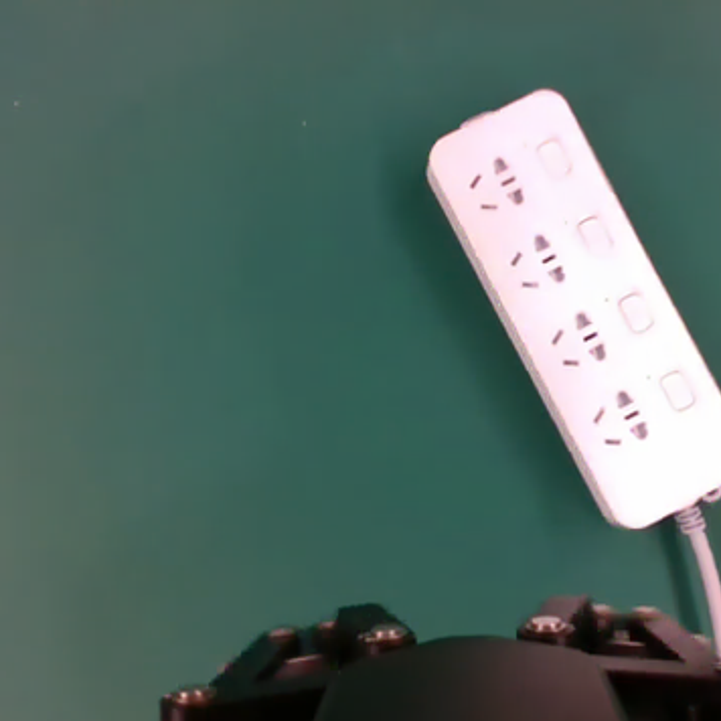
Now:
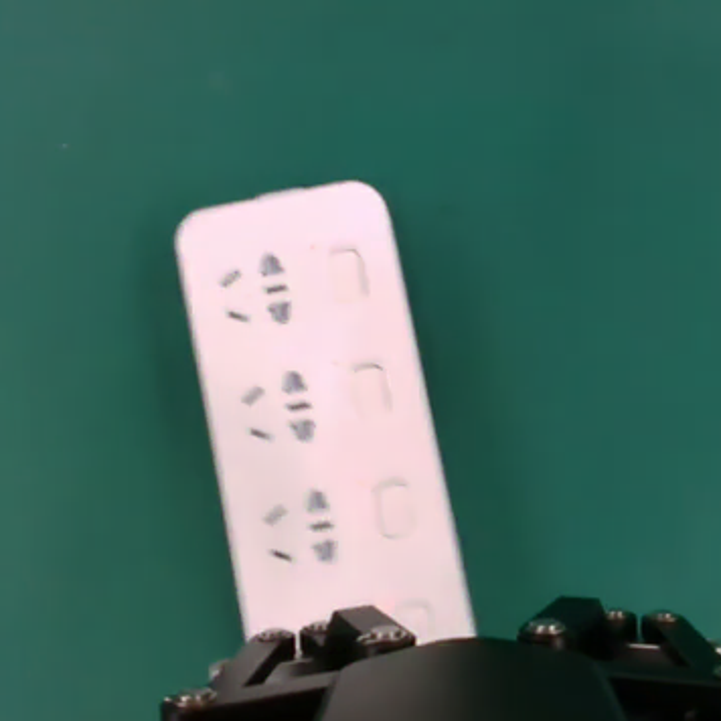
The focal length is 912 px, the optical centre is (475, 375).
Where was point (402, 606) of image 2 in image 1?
[659, 377]
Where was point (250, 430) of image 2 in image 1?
[521, 283]
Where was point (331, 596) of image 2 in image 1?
[610, 383]
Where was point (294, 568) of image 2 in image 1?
[579, 370]
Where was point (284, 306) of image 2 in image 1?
[517, 192]
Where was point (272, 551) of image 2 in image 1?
[560, 363]
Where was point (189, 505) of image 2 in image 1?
[474, 359]
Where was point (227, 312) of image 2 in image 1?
[480, 206]
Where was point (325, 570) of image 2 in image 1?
[600, 366]
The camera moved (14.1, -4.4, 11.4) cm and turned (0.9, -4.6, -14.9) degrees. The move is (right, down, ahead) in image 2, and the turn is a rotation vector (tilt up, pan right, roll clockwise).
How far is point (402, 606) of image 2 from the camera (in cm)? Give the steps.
Match in image 1: (659, 377)
Lens distortion: small
Without the rotation = (659, 377) rotated by (-0.9, 4.6, 14.9) degrees = (727, 449)
Shift in x = 727 - 402 = 325 px
Pixels from centre = 727 - 475 = 252 px
Depth = (focal length * move right - pixels from centre * move ahead) / shift = (912 * 14.1 - 252 * 11.4) / 325 = (12859.2 - 2872.8) / 325 = 9986.4 / 325 = 30.7 cm
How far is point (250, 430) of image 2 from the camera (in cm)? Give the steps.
Match in image 1: (521, 283)
Lens distortion: small
Without the rotation = (521, 283) rotated by (-0.9, 4.6, 14.9) degrees = (614, 321)
Shift in x = 614 - 250 = 364 px
Pixels from centre = 614 - 475 = 139 px
Depth = (focal length * move right - pixels from centre * move ahead) / shift = (912 * 14.1 - 139 * 11.4) / 364 = (12859.2 - 1584.6) / 364 = 11274.6 / 364 = 31.0 cm
